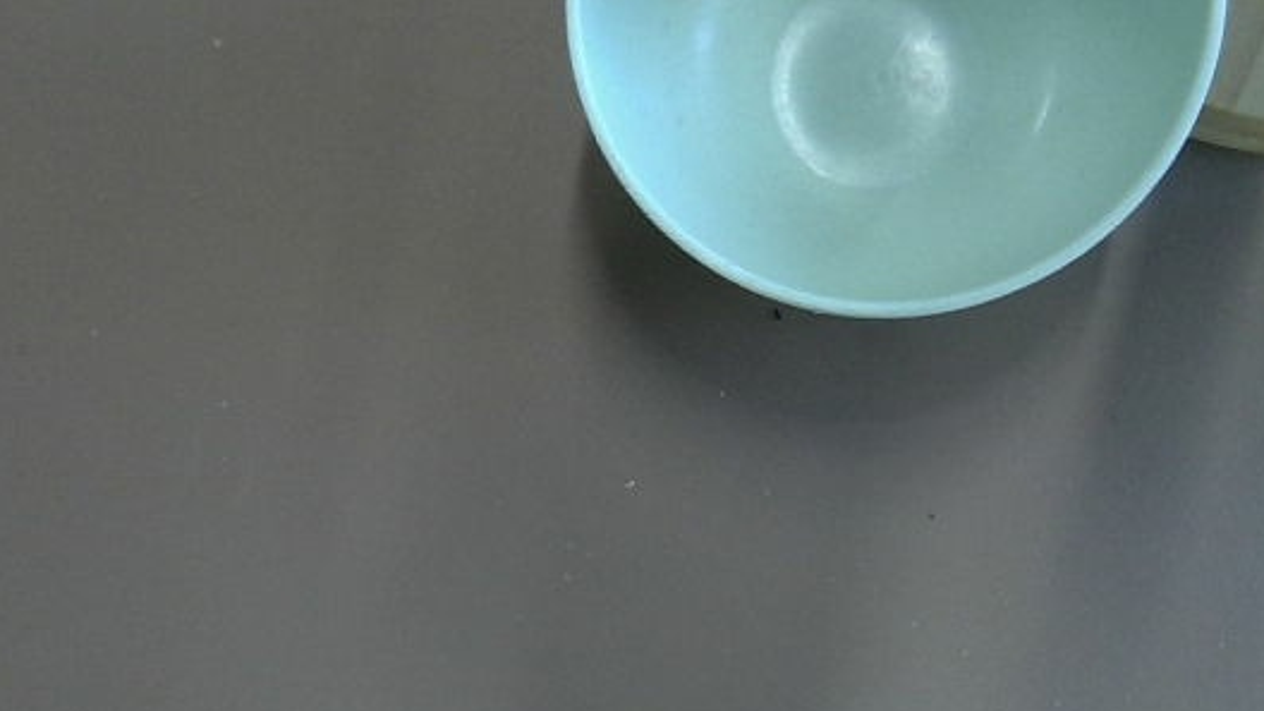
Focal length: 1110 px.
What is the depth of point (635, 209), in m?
0.290
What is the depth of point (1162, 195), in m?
0.277
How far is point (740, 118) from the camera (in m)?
0.274
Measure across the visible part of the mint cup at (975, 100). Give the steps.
Real span: about 12.6 cm
Edge pixels: (582, 100), (1202, 100)
Span in the image = 1202 - 582 = 620 px
